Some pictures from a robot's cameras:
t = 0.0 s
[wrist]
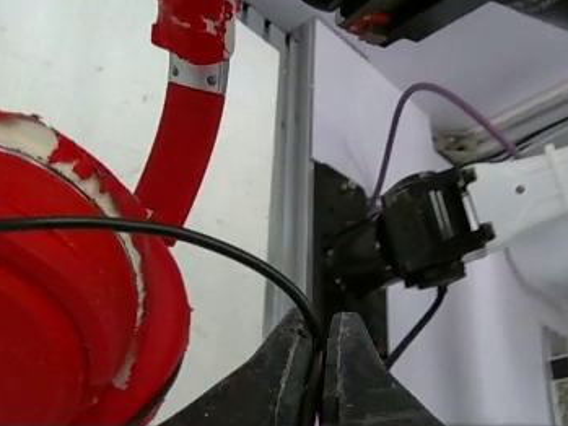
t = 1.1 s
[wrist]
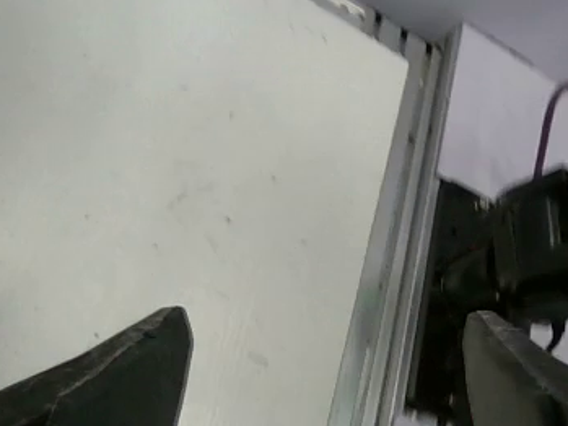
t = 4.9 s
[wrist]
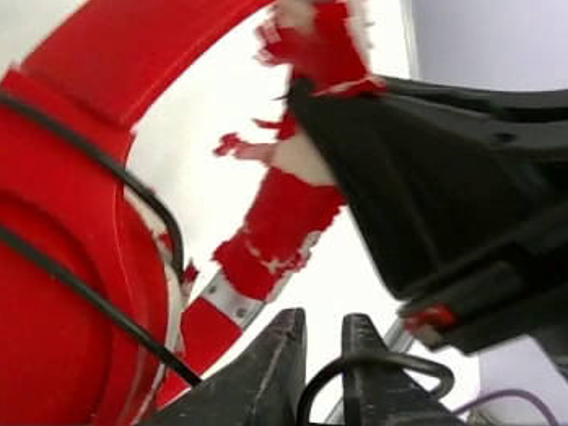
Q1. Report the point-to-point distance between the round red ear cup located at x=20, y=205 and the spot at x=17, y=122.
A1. Around 1.7 centimeters.

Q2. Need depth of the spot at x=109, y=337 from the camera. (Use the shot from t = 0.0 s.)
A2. Around 15.5 centimeters.

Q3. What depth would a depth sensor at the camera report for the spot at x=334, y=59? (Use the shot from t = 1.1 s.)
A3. Around 54.3 centimeters.

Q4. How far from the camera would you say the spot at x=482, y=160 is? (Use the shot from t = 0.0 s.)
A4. Around 85.8 centimeters.

